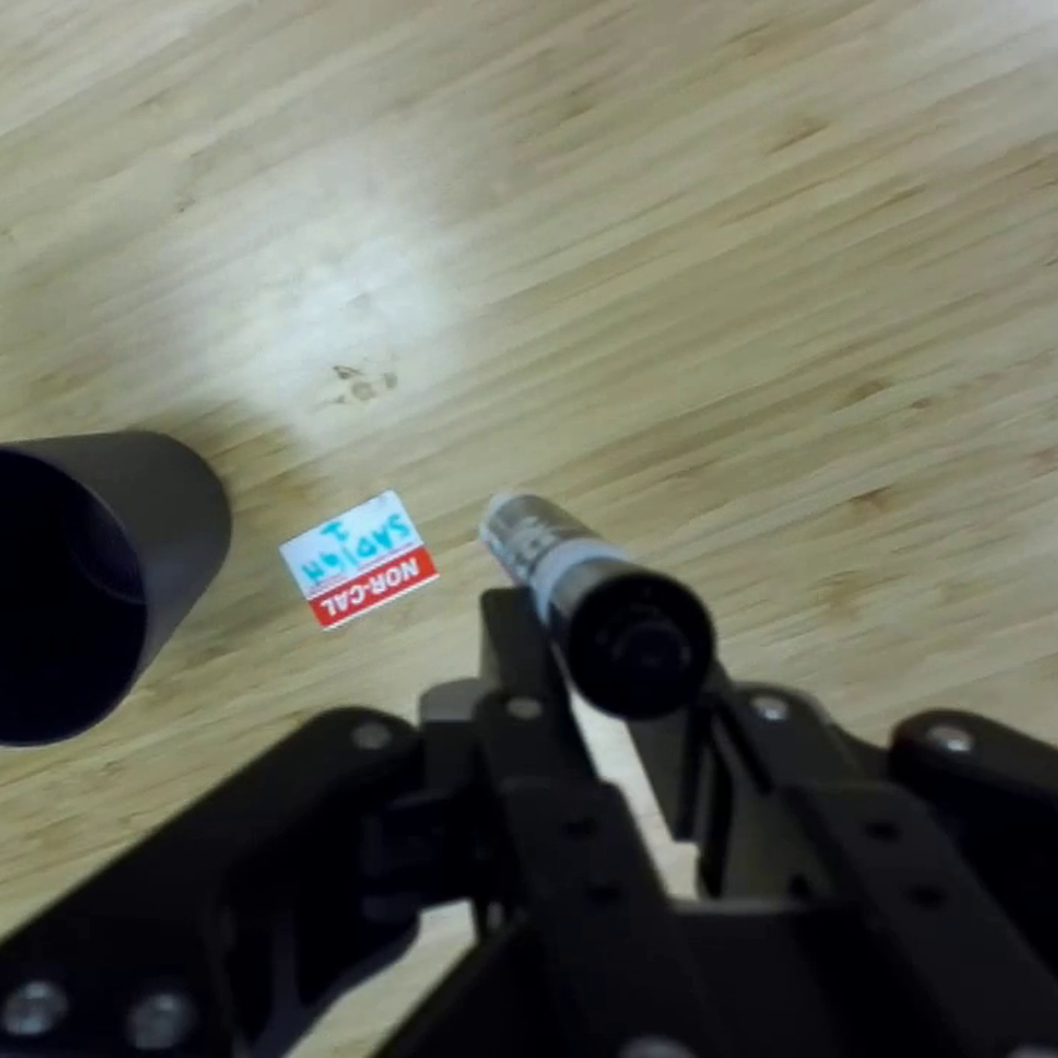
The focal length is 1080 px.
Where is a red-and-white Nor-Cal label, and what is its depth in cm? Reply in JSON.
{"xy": [359, 560], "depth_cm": 41.0}
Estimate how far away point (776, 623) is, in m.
0.40
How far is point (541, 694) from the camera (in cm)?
13.2
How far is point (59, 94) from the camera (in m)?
0.38
